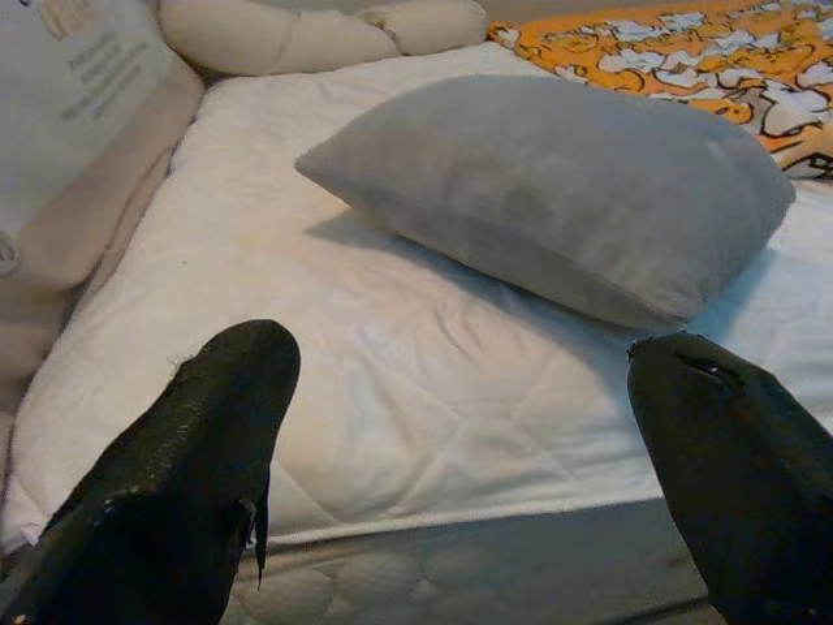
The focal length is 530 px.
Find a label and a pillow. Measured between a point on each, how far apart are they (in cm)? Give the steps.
Label: pixel (85, 61), depth ~ 71.1 cm
Pillow: pixel (617, 205), depth ~ 36.0 cm
Offset across the image ~ 64.2 cm
Depth offset = 71.1 - 36.0 = 35.1 cm
Total distance = sqrt(offset across the image**2 + depth offset**2) = sqrt(64.2**2 + 35.1**2) = 73.2 cm
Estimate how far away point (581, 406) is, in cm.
39.9
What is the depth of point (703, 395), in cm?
7.8
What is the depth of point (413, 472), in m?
0.38
